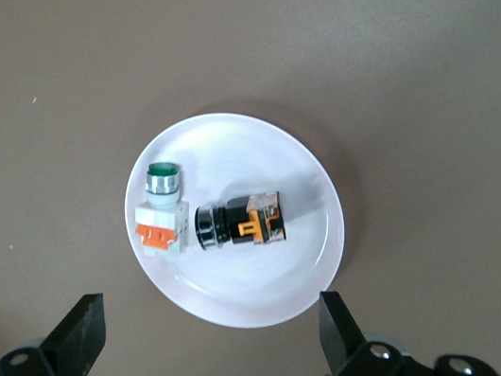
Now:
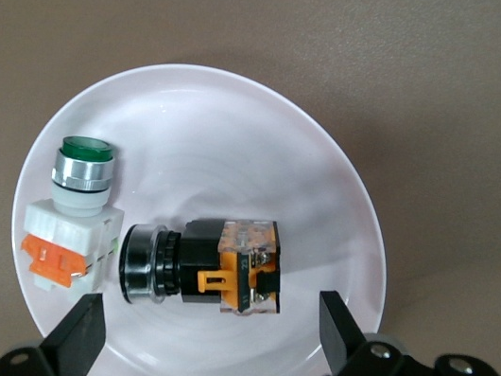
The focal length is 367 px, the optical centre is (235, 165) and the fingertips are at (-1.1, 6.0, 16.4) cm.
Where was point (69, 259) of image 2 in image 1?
[165, 233]
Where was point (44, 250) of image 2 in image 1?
[149, 231]
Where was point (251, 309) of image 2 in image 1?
[270, 240]
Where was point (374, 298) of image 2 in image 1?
[340, 229]
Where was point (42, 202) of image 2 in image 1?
[143, 204]
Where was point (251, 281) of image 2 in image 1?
[267, 225]
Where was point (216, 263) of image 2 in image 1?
[247, 218]
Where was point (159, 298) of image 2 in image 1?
[220, 244]
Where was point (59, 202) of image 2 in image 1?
[152, 202]
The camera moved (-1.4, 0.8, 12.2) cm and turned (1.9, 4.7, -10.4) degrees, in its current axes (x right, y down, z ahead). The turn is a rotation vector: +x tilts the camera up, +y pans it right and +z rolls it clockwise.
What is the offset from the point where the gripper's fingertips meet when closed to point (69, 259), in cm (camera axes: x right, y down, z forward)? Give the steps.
Match in image 1: (165, 233)
Lens distortion: small
With the camera's turn undone = (165, 233) rotated by (-1.9, -4.7, 10.4) degrees = (120, 230)
Disparity in x = 120 - 69 = 51 px
Pixels from centre = 120 - 235 = -115 px
Depth = (focal length * move right - pixels from centre * move ahead) / disparity = (367 * (-1.4) - (-115) * 12.2) / 51 = (-513.8 - (-1403)) / 51 = 889.2 / 51 = 17.4 cm
Right of the camera = (x - centre x) * depth / focal length = (69 - 235) * 17.4 / 367 = -7.9 cm
Down from the camera = (y - centre y) * depth / focal length = (259 - 165) * 17.4 / 367 = 4.5 cm
Offset = (right, down, depth) - fingertips = (-7.9, 4.5, 17.4) - (-1.1, 6.0, 16.4) = (-6.8, -1.5, 1.0) cm
Between the fingers? no
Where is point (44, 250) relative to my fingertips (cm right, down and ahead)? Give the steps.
Match in image 1: (149, 231)
Lens distortion: small
With the camera's turn undone = (149, 231) rotated by (-1.9, -4.7, 10.4) degrees = (104, 225)
Disparity in x = 104 - 44 = 60 px
Pixels from centre = 104 - 235 = -131 px
Depth = (focal length * move right - pixels from centre * move ahead) / disparity = (367 * (-1.4) - (-131) * 12.2) / 60 = (-513.8 - (-1598.2)) / 60 = 1084.4 / 60 = 18.1 cm
Right of the camera ~ -9.5 cm
Down from the camera ~ 4.3 cm
Offset = (right, down, depth) - fingertips = (-9.5, 4.3, 18.1) - (-1.1, 6.0, 16.4) = (-8.4, -1.7, 1.7) cm
Between the fingers? no
